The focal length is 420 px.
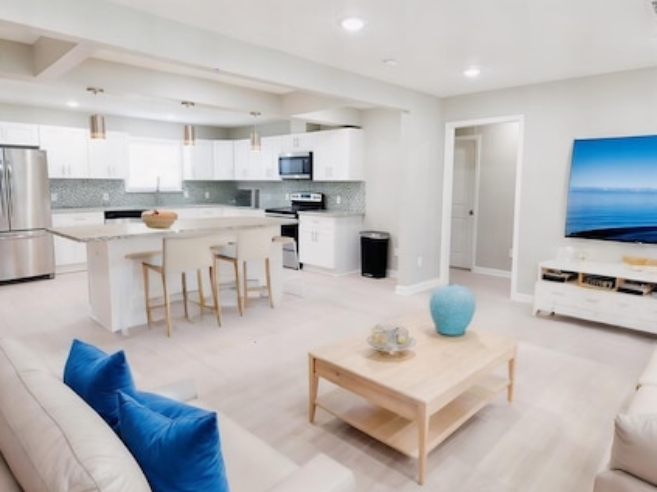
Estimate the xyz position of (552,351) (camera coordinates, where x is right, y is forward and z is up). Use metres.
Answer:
(1.87, 3.51, -0.88)

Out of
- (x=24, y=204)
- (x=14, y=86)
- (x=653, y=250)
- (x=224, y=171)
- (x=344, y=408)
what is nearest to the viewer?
(x=344, y=408)

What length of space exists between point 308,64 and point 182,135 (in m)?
4.84

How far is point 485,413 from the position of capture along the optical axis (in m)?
2.61

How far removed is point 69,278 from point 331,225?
3.76 metres

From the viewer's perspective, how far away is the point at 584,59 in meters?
3.65

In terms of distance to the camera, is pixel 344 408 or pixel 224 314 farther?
pixel 224 314

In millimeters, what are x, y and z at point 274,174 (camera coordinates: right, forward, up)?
(-928, 7348, 1253)

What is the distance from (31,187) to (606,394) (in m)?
6.78

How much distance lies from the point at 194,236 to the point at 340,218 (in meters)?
2.56

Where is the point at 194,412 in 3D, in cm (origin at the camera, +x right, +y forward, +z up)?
(-38, 126, -48)

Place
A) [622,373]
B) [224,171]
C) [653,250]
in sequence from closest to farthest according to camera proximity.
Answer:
[622,373], [653,250], [224,171]

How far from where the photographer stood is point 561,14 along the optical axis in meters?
2.69

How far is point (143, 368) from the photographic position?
3.27 meters

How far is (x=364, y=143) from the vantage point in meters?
6.32

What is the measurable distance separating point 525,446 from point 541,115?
11.9 feet

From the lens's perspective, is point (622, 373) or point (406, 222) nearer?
point (622, 373)

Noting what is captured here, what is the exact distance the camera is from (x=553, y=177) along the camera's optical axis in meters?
4.56

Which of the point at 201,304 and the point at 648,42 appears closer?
the point at 648,42

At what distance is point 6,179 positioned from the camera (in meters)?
5.59

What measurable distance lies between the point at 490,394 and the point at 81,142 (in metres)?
6.76

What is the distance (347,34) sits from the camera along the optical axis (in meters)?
3.15

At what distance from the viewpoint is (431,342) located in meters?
2.52
